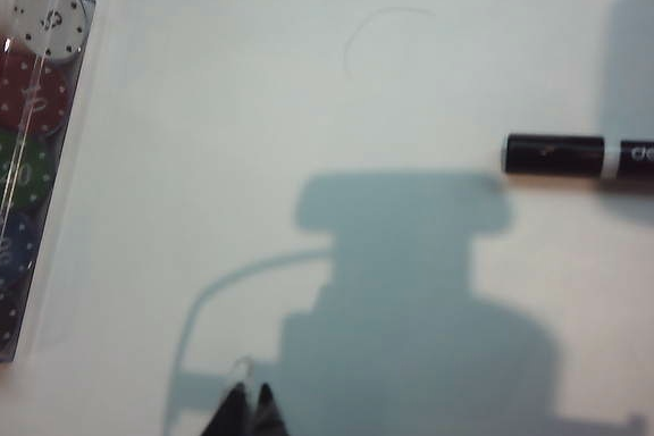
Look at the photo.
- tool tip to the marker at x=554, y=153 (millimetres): 140
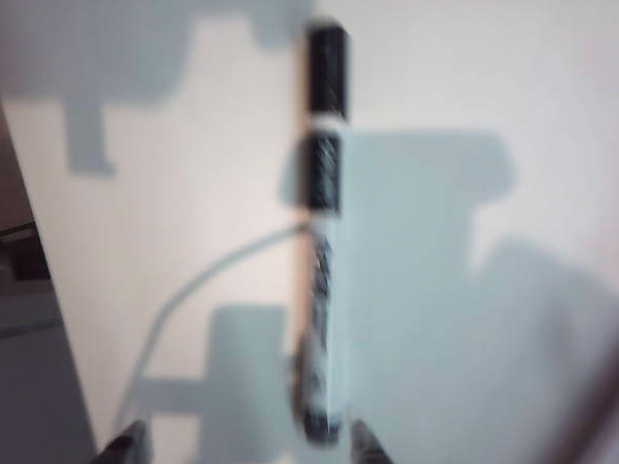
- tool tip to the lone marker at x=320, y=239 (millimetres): 91
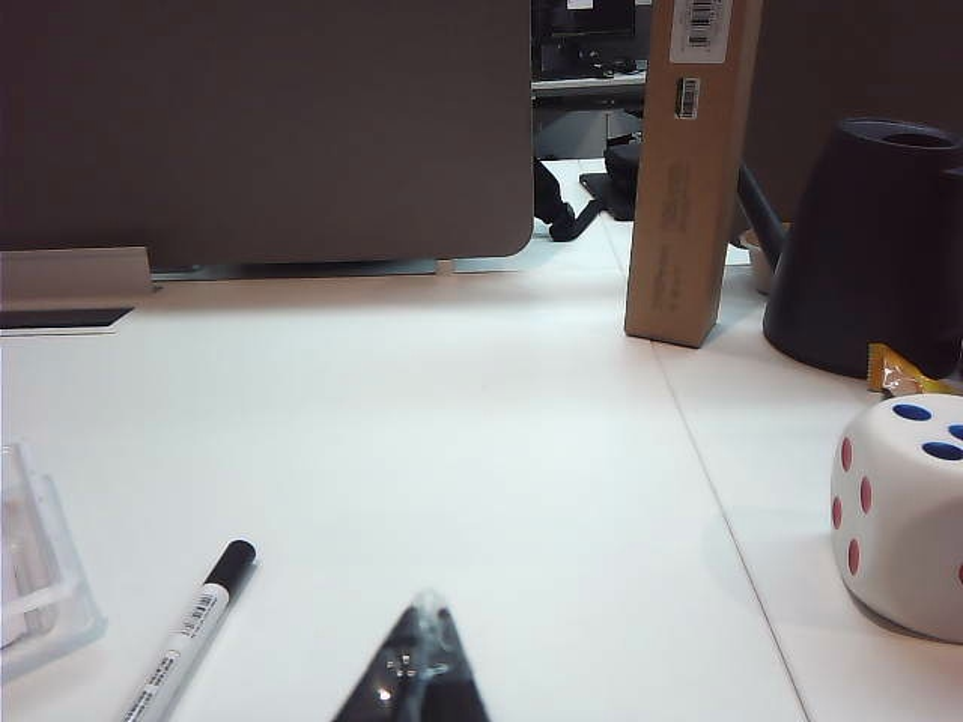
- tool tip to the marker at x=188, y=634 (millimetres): 265
